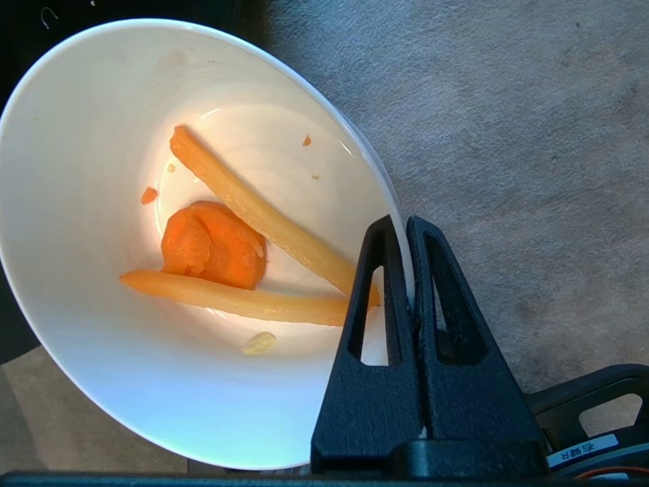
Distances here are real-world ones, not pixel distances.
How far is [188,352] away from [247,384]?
0.081 ft

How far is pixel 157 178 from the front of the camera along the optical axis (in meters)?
0.160

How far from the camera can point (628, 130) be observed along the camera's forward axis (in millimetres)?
612

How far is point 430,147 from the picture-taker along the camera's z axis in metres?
0.696

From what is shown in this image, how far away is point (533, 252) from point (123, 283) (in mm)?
672

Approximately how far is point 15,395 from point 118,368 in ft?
3.855

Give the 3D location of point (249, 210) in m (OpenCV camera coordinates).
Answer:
(-0.024, -0.011, 0.147)

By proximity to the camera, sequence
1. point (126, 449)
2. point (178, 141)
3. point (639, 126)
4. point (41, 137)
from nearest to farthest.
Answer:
point (41, 137) → point (178, 141) → point (639, 126) → point (126, 449)

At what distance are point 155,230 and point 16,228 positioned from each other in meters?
0.042

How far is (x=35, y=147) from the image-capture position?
129 millimetres

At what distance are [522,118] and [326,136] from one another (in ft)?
2.030

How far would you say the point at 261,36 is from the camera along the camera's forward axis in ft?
2.407

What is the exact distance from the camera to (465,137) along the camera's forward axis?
0.679 m

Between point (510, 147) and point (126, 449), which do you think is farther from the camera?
point (126, 449)

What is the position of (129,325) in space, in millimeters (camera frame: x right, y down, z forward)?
(-66, 28, 156)

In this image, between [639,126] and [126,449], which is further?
[126,449]

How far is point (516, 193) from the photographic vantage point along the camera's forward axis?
67.5 cm

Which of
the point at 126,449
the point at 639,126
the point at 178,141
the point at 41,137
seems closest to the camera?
the point at 41,137

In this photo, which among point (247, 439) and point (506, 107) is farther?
point (506, 107)

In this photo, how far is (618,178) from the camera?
0.630 meters

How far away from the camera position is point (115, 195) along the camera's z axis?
0.154m

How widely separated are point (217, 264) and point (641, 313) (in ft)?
2.492

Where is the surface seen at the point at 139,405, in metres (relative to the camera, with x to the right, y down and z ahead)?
(-0.057, 0.051, 0.142)
